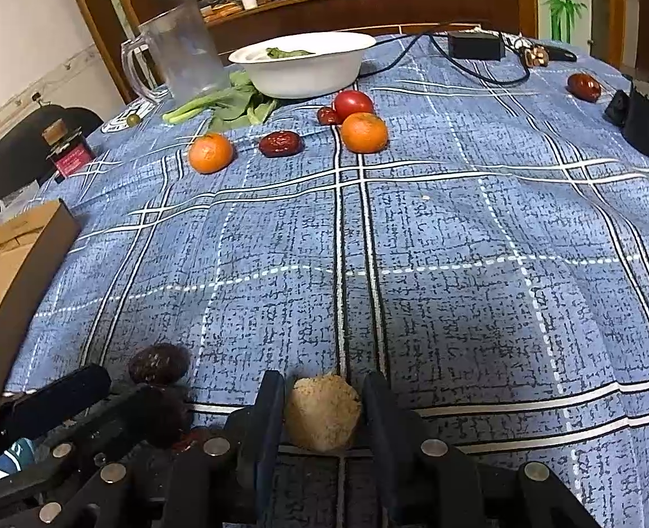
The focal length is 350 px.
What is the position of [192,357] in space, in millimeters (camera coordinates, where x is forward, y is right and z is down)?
(151, -63, 44)

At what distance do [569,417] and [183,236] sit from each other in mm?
232

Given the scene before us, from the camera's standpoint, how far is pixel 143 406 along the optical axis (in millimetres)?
107

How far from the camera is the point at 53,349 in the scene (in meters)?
0.17

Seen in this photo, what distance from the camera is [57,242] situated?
0.24 meters

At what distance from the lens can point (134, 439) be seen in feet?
0.31

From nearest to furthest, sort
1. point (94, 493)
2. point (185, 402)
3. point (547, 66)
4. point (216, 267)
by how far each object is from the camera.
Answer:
point (94, 493) → point (185, 402) → point (216, 267) → point (547, 66)

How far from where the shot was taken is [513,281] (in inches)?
5.52

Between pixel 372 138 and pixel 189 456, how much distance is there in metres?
0.21

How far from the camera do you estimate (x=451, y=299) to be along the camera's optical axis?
5.62 inches

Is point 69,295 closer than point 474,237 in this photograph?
No

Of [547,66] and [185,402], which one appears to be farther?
[547,66]

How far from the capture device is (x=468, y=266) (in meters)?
0.15

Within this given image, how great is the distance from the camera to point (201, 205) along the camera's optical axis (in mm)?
234

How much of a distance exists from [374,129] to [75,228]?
277 mm

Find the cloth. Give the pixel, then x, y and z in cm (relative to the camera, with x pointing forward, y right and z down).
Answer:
(437, 253), at (16.2, 5.5, -0.6)

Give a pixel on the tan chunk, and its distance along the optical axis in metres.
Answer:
[321, 412], 0.104 metres

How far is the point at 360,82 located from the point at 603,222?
10.70 inches

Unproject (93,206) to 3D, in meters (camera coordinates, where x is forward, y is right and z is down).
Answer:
(0.291, -0.233, -0.063)
